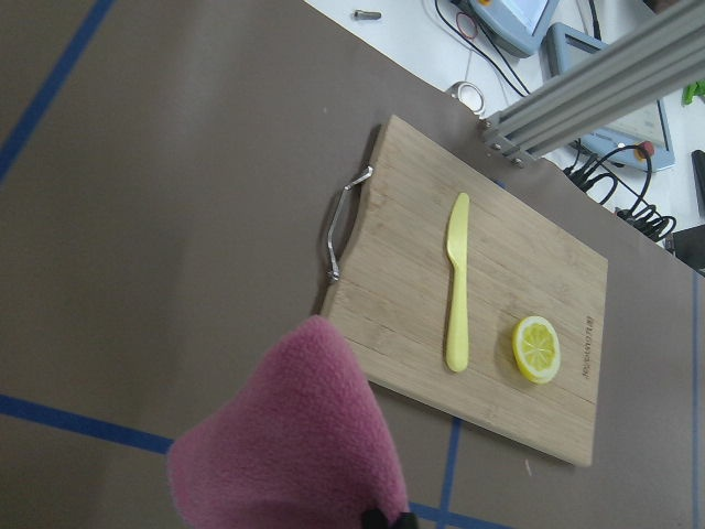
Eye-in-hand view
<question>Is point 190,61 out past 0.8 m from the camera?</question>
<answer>no</answer>
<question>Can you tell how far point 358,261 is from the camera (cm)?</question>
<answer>41.9 cm</answer>
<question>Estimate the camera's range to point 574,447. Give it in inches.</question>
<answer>19.9 in</answer>
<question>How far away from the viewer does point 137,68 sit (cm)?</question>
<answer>37.6 cm</answer>
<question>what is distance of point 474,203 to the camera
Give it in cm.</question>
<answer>50.5 cm</answer>
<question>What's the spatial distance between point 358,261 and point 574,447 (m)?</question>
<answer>0.294 m</answer>
